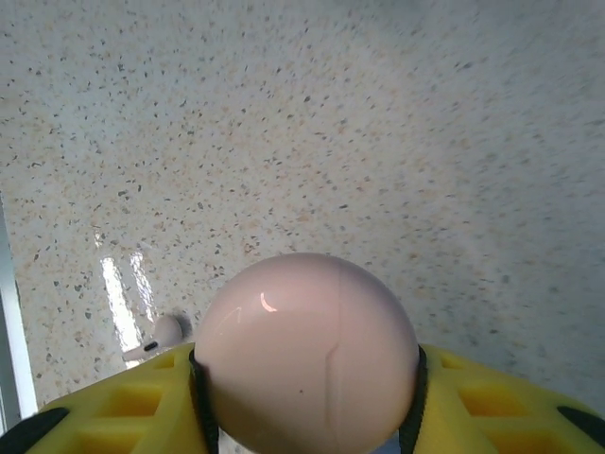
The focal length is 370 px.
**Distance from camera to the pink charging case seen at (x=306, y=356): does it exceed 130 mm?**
no

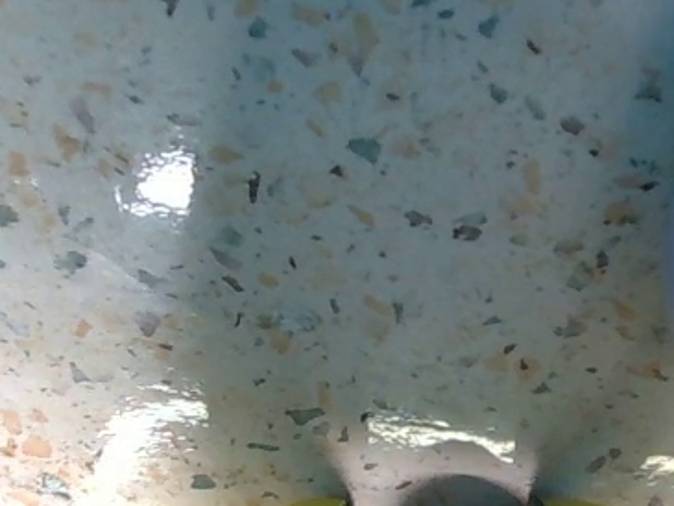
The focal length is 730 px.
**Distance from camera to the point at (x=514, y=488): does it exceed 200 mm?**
no

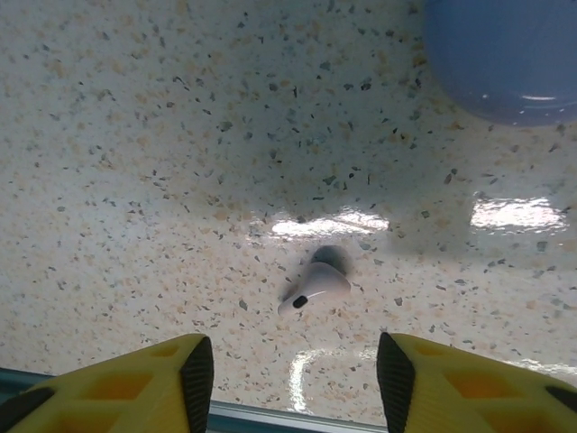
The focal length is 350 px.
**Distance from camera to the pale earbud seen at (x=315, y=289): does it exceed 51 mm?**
yes

